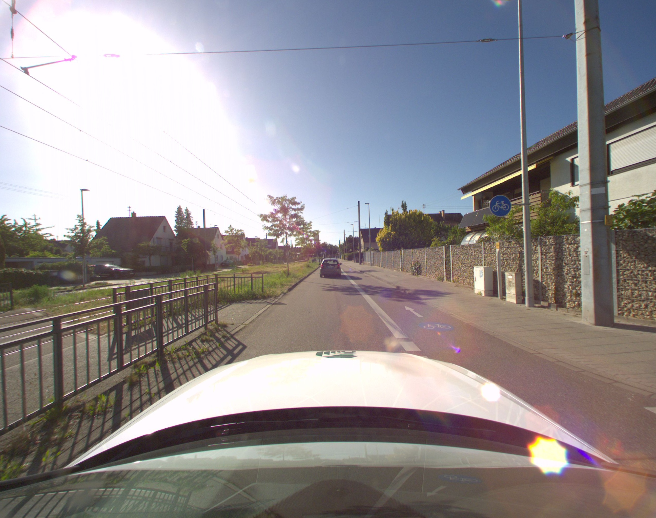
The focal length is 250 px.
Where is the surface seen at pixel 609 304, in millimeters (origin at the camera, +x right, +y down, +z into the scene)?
(5562, 921, 4927)

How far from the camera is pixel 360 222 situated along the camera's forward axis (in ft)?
141

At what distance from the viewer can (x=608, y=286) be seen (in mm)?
5420

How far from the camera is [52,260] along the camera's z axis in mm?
24903

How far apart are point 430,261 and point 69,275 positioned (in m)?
30.3

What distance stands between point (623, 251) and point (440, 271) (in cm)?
822

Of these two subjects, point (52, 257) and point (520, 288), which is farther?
point (52, 257)

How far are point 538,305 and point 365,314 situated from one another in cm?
480

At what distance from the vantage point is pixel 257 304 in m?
8.51

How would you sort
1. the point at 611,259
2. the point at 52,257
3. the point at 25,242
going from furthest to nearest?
the point at 25,242
the point at 52,257
the point at 611,259

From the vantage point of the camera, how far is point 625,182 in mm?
8978

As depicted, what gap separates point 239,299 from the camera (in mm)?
9082

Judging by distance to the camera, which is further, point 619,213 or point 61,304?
point 61,304

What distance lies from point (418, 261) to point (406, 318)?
36.5 ft

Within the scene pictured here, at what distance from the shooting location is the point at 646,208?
6004 mm

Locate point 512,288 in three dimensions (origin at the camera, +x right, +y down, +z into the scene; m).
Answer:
(5.47, 0.93, 7.46)

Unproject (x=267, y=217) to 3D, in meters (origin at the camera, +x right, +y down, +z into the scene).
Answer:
(-4.57, -2.76, 17.10)

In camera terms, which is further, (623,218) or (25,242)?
(25,242)

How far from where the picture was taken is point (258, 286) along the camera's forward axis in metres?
12.1

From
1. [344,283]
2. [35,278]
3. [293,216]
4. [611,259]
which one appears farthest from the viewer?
[35,278]

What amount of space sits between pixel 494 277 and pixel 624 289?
12.2 feet

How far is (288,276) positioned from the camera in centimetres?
1749

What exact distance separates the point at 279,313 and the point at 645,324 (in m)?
8.03
